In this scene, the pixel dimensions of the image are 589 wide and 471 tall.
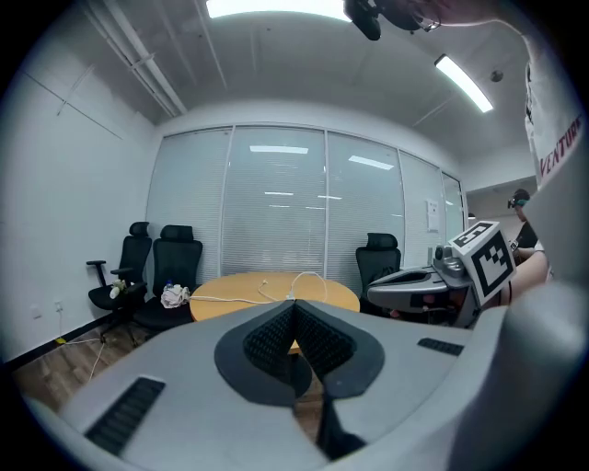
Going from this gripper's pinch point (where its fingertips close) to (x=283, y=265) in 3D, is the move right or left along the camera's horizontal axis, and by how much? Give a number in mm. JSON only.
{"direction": "left", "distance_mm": 99}

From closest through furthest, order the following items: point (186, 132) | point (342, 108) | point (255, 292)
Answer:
point (255, 292) → point (186, 132) → point (342, 108)

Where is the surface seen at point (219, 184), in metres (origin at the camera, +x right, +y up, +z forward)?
(-0.773, 0.515, 1.317)

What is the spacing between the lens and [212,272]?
1.30 meters

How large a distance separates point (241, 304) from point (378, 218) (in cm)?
157.8

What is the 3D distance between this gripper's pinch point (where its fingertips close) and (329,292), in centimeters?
82.8

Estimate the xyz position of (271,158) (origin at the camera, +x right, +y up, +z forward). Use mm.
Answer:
(-234, 795, 1362)

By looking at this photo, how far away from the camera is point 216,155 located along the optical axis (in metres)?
1.32

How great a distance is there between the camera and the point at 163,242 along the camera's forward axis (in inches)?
43.09

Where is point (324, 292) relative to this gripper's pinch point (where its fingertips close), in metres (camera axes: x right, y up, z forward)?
(0.193, -0.326, 0.730)

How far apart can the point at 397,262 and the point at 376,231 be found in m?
0.41

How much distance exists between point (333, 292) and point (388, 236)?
2.844 ft

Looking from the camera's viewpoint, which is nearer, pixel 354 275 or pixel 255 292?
pixel 255 292

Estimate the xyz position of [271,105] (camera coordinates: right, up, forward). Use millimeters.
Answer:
(-264, 1610, 1365)

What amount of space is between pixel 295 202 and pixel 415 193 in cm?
168.3

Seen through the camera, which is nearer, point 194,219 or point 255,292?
point 255,292

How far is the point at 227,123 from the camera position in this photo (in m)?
1.30

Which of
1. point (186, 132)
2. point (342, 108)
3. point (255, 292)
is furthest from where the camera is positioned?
point (342, 108)

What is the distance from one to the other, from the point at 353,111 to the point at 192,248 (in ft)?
8.53

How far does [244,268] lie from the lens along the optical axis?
132.5cm

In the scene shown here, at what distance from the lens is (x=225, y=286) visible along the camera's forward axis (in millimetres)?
827

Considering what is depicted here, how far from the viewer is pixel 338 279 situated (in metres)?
1.39

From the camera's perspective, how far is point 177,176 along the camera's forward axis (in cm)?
127.3

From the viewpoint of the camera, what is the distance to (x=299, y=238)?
137.0 centimetres

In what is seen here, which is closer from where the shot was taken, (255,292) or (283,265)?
(255,292)

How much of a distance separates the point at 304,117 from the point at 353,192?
3.628 feet

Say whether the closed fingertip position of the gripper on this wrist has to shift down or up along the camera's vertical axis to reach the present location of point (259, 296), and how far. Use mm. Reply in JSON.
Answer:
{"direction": "down", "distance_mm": 301}
